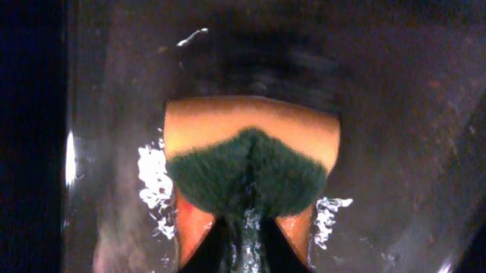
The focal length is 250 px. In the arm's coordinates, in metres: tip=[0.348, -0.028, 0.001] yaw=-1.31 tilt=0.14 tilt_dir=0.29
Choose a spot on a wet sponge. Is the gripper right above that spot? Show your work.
Wet sponge: at (250, 171)
Where the gripper would land: (243, 206)
Offset right in the picture ~ 0.002 m
Offset up in the picture ~ 0.028 m
Picture right, in the arm's axes = (cos(yaw), sin(yaw)) = (cos(-1.31), sin(-1.31)) = (0.258, -0.966)
Picture up, in the arm's axes = (-sin(yaw), cos(yaw)) = (0.966, 0.258)
Move = offset right * picture right + offset up * picture up = 0.002 * (0.258, -0.966) + 0.028 * (0.966, 0.258) = (0.028, 0.005) m
Target = tip + move = (0.348, -0.028) + (0.028, 0.005) = (0.376, -0.023) m
Length of the move = sqrt(0.028**2 + 0.005**2) = 0.028 m
Lined up (within 0.02 m)? 0.028 >= 0.02, so no
